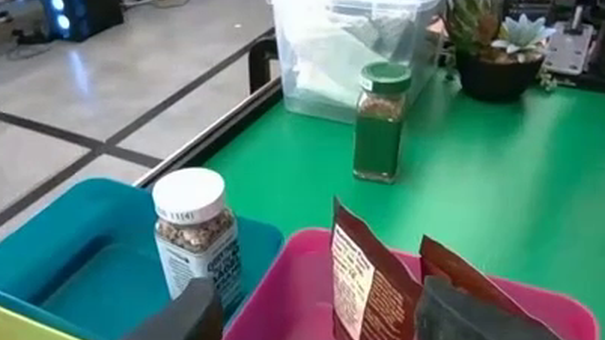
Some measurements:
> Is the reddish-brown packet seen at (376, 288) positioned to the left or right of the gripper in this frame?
I'm going with right.
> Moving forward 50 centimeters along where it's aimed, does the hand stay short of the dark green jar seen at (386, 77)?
no
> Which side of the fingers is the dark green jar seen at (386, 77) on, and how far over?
8.7 centimeters to the right, more or less.
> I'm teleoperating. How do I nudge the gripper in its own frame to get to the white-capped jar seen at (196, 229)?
In the tool frame, the offset from the fingertips to the white-capped jar seen at (196, 229) is 5.8 centimeters to the left, 5.4 centimeters down and 18.6 centimeters forward.
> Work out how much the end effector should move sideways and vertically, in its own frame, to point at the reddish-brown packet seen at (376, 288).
Go 4.2 centimeters to the right and 6.2 centimeters down.
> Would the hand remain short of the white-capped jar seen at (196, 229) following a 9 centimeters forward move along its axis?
yes
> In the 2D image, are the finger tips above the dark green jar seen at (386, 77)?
No.
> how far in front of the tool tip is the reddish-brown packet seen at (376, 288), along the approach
Around 12.5 centimeters forward.
